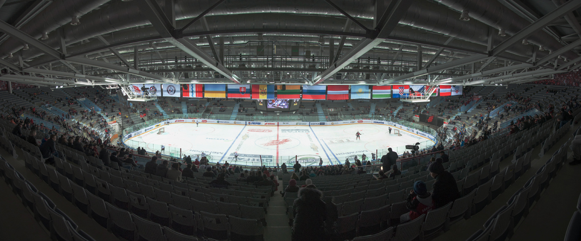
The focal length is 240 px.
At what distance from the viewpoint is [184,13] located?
618 centimetres

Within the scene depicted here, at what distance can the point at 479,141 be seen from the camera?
1384 cm

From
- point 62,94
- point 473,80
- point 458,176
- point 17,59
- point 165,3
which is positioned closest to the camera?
point 165,3

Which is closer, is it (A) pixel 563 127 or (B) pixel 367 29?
(B) pixel 367 29

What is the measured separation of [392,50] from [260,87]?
15.3m

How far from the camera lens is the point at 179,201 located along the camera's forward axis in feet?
15.6

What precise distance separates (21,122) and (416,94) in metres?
34.9

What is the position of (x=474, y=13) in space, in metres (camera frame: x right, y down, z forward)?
(4.61, -2.69, 5.98)

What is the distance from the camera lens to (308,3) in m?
6.73

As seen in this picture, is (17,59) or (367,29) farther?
(17,59)

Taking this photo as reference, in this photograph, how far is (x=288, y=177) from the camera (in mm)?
10266

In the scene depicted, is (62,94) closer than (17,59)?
No

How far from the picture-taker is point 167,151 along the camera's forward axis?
20844 millimetres

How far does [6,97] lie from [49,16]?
26270mm

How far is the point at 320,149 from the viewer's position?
22.5m

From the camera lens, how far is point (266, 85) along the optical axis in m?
26.9

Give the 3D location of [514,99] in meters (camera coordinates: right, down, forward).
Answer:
(26.80, -2.51, 28.56)

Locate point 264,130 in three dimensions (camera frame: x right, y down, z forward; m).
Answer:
(-3.51, 1.28, 31.72)

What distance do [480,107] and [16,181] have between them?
40612 mm

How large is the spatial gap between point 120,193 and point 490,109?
36569 millimetres

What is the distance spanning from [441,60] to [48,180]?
75.8 ft

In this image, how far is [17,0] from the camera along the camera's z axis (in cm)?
628

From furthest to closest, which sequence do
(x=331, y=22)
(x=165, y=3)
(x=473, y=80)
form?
(x=473, y=80), (x=331, y=22), (x=165, y=3)
